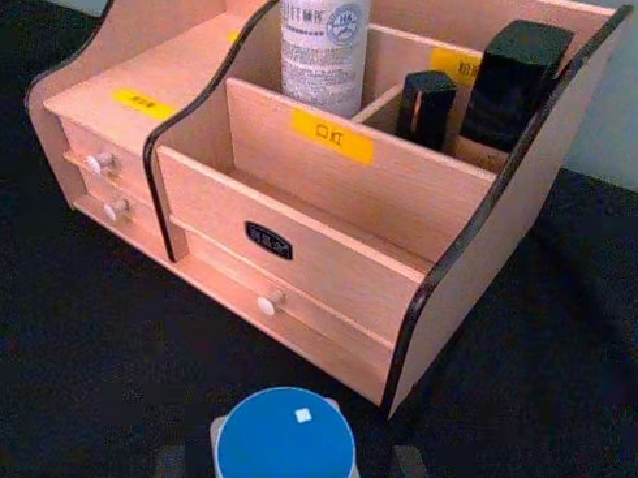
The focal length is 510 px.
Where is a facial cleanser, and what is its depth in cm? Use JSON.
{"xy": [323, 42], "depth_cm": 24.6}
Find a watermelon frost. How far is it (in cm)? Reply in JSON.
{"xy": [284, 473], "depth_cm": 18.9}
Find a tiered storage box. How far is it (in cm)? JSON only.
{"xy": [320, 202], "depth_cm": 29.8}
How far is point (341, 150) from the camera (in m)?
0.262
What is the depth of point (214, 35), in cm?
37.9
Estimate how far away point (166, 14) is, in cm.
36.5
